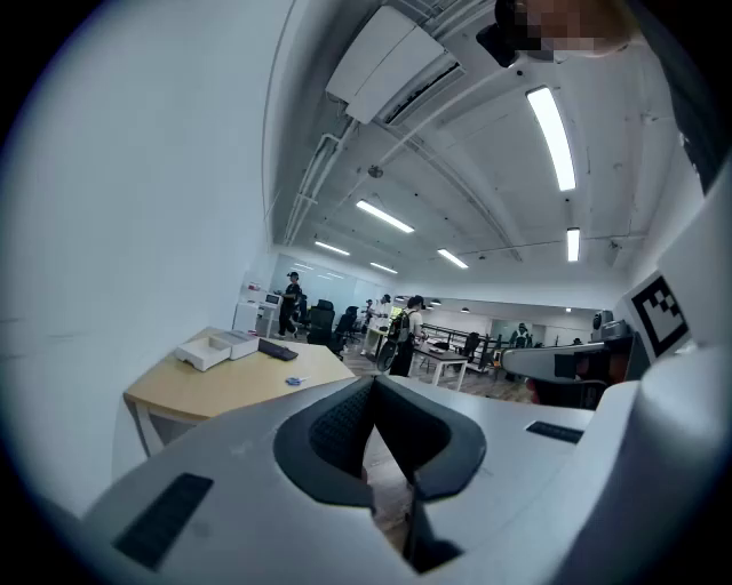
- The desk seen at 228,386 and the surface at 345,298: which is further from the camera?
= surface at 345,298
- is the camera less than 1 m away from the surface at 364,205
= No
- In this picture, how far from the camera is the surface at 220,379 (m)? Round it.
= 0.5
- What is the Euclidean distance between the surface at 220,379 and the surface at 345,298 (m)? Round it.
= 5.0
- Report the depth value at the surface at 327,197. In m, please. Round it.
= 3.9
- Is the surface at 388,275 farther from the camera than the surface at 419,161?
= Yes
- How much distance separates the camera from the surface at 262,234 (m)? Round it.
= 2.5
